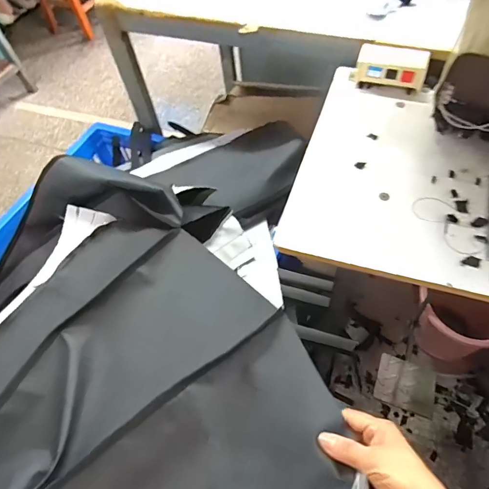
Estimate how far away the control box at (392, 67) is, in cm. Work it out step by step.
Endpoints: (355, 64), (427, 72)
Physical size: about 12.0 cm
Size in the image = sqrt((427 - 355)^2 + (72 - 64)^2) = 72 px
Focal length: about 380 px
Distance from the camera = focal length * physical size / size in the image = 380 * 12.0 / 72 = 63.3 cm
